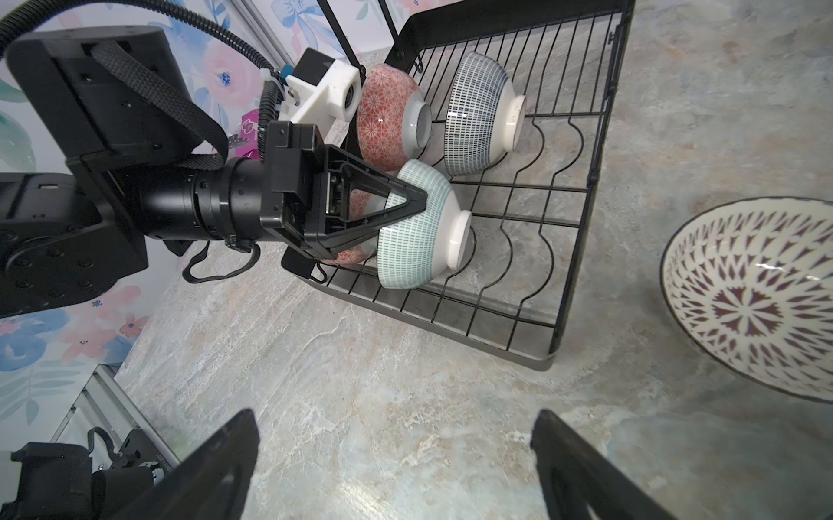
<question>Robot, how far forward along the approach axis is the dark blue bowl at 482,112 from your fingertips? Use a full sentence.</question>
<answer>Measured along the approach axis, the fingertips are short of the dark blue bowl at 482,112 by 240 millimetres.</answer>
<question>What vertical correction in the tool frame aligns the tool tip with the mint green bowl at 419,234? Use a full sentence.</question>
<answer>In the gripper frame, the vertical correction needed to align with the mint green bowl at 419,234 is 3 millimetres up.</answer>
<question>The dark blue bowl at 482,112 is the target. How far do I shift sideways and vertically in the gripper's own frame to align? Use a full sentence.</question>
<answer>To center the dark blue bowl at 482,112 on the tool axis, the gripper moves 77 millimetres right and 82 millimetres up.</answer>
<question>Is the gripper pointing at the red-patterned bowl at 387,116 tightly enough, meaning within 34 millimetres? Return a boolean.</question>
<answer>false</answer>
